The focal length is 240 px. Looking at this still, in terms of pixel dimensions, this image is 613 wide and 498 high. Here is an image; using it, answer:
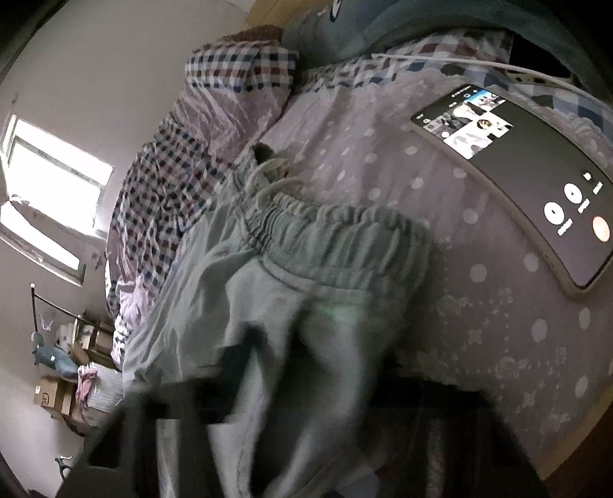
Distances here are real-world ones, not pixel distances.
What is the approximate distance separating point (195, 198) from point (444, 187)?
685 millimetres

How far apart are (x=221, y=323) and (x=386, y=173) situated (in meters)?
0.183

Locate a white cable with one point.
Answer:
[479,63]

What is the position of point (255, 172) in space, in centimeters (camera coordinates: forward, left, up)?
(24.5, 5.3, 10.3)

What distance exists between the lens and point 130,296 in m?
0.790

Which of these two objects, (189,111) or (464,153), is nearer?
(464,153)

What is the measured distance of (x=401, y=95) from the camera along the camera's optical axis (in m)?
0.164

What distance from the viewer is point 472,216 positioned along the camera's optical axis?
0.098 metres

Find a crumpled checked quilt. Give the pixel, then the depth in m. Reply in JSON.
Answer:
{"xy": [184, 165], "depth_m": 0.713}

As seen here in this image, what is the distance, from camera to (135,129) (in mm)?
870

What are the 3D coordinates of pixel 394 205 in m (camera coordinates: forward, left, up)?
(0.134, -0.056, 0.037)

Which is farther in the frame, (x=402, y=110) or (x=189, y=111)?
(x=189, y=111)

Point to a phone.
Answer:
(525,180)

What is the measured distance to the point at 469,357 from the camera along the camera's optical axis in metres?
0.078

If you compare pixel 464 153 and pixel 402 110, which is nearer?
pixel 464 153

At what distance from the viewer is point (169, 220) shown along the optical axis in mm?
702

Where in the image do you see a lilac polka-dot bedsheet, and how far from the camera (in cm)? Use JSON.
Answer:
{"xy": [441, 307], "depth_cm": 9.7}

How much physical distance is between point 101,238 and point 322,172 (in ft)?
4.993

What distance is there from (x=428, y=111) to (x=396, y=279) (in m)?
0.142

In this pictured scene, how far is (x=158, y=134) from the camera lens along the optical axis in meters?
0.731

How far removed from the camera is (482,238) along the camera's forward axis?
91 mm
